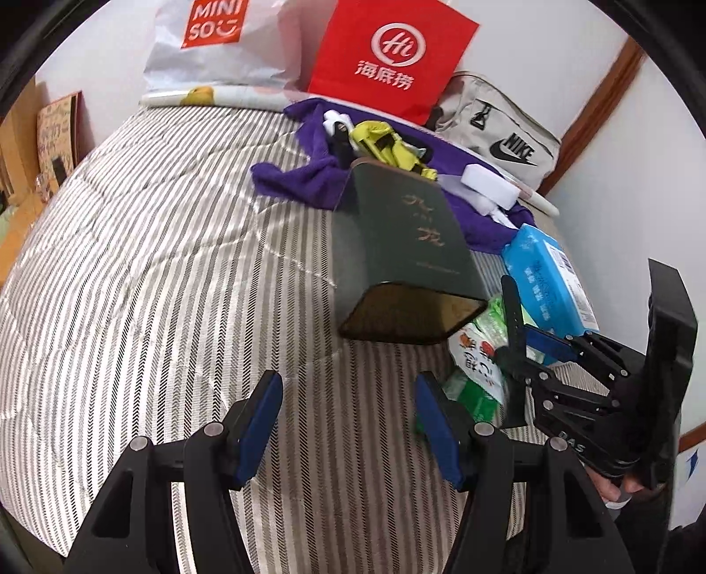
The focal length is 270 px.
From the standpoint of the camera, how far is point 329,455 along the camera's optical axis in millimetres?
133

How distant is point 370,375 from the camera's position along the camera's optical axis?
16.6 centimetres

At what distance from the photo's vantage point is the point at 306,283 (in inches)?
7.31

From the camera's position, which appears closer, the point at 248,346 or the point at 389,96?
the point at 248,346

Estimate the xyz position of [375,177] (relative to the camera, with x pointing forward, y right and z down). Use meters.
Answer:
(0.170, 0.018, -0.088)

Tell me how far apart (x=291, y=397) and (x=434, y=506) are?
116 mm

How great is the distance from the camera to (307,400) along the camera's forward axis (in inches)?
5.73

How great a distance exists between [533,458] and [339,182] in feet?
0.707

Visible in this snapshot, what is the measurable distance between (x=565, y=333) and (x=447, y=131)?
433 mm

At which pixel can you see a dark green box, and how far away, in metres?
(405, 247), 0.139 metres

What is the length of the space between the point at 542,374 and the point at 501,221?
0.840 ft

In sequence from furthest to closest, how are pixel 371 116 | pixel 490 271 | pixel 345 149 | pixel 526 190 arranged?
pixel 526 190 → pixel 371 116 → pixel 490 271 → pixel 345 149

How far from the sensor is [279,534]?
10.1 cm

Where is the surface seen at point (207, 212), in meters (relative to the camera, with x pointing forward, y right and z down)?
(0.187, -0.114, -0.075)

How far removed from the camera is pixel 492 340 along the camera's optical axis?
19.6 cm

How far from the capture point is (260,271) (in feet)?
0.581

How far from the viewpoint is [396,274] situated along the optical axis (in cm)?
12.8

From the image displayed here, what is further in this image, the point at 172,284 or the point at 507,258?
the point at 507,258
